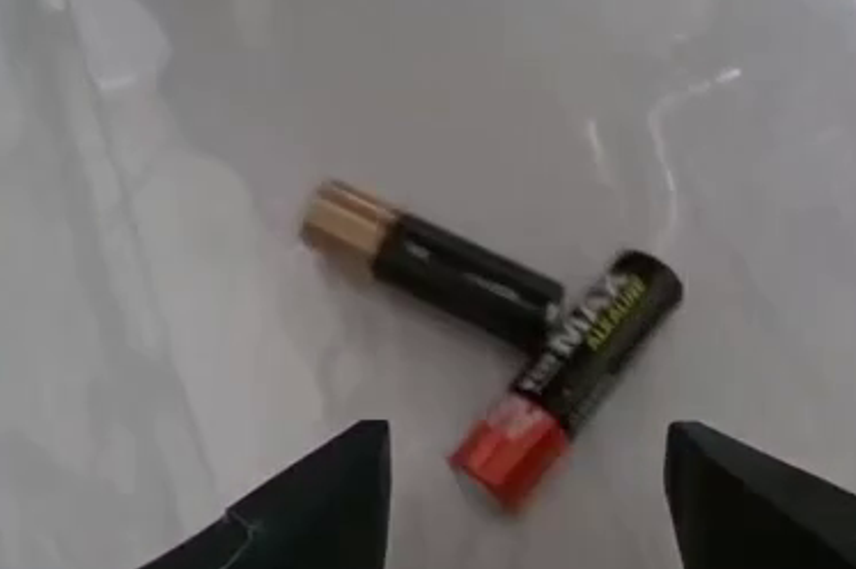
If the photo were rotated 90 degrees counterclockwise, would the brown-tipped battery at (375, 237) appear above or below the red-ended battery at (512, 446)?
below
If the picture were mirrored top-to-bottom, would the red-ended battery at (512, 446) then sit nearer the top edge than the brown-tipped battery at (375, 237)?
yes
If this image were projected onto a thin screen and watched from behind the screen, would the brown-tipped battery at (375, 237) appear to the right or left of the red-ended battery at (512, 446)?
right
